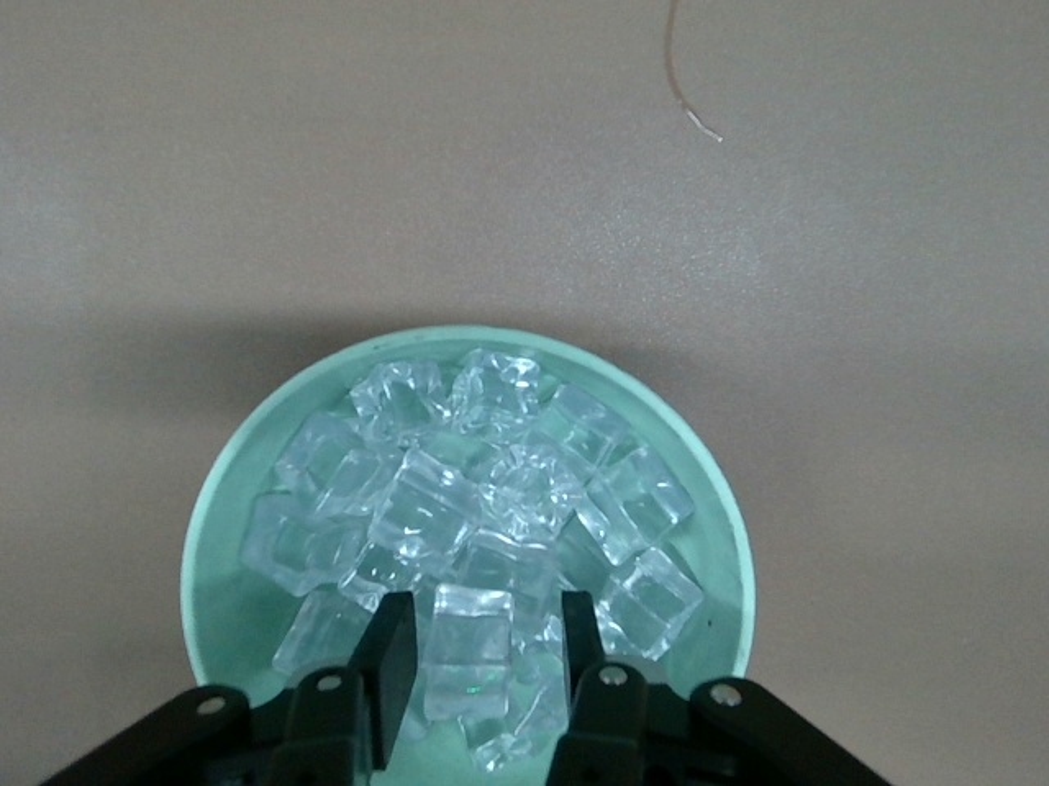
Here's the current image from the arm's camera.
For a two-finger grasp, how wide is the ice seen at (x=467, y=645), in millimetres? I'd say 22 mm.
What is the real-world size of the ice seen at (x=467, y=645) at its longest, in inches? It's 1.3 in long.
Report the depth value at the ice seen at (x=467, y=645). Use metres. 0.165 m.
